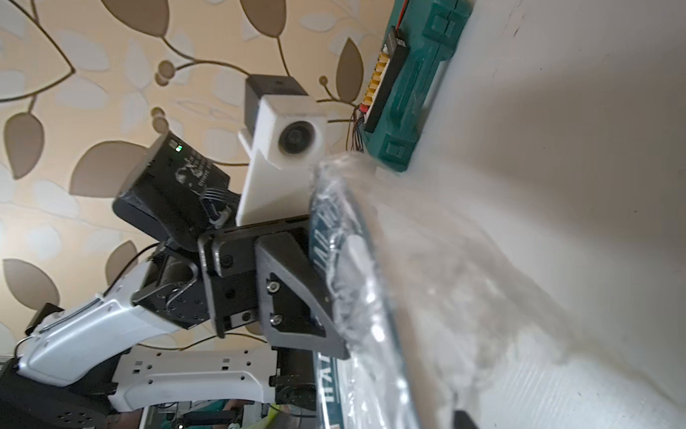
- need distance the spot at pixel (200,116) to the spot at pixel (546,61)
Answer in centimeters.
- About 60.7 centimeters.
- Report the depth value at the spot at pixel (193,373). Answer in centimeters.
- The spot at pixel (193,373) sits about 44.0 centimeters away.
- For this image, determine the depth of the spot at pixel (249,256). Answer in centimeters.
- Roughly 21.6 centimeters from the viewpoint.
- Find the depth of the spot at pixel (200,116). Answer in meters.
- It's roughly 0.691 meters from the lens.
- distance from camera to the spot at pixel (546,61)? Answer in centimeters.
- Somewhere near 28.6 centimeters.
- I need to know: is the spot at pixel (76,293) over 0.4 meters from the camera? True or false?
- True.
